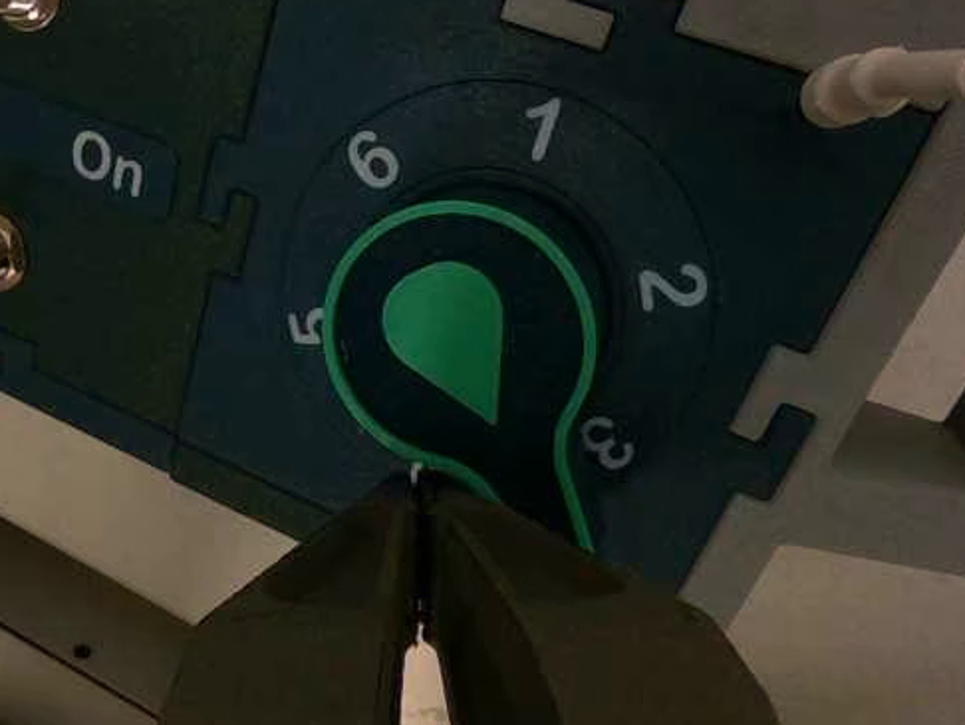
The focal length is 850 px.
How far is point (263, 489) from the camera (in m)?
0.17
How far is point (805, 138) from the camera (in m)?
0.12
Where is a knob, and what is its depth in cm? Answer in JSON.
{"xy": [461, 350], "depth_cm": 12.6}
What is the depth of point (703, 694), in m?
0.07
